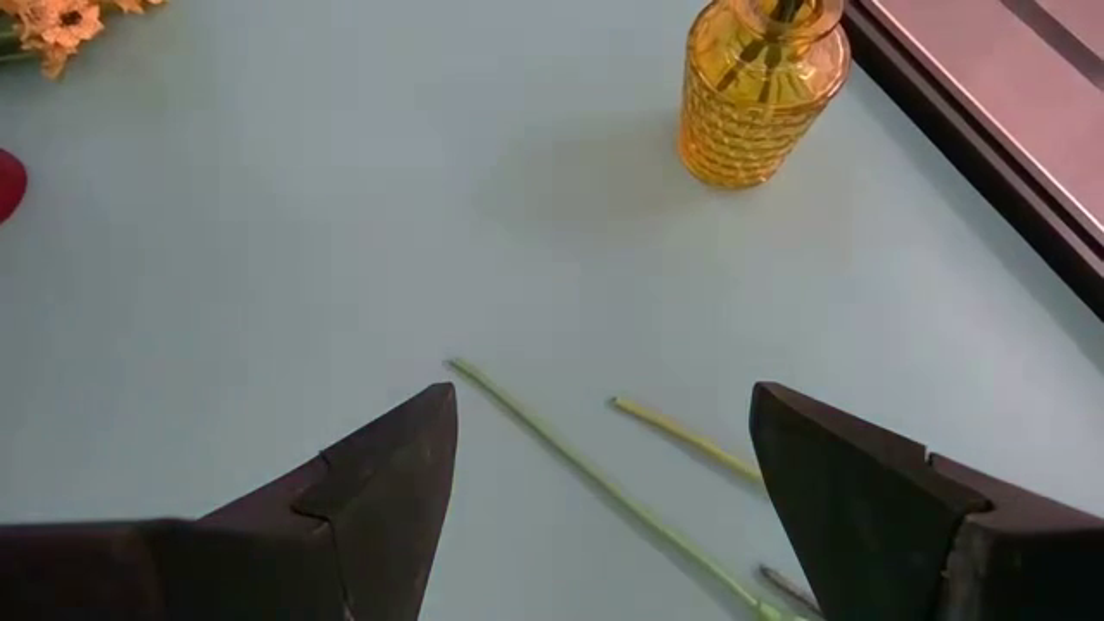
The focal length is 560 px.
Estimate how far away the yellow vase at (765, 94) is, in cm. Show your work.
Actual size: about 6.9 cm
Opposite edges: (682, 94), (835, 94)
Size in pixels = 835 - 682 = 153 px
Distance from the camera = focal length * actual size / size in pixels = 560 * 6.9 / 153 = 25.3 cm
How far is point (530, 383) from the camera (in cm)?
27.9
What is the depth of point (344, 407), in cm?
27.7
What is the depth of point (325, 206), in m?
0.316
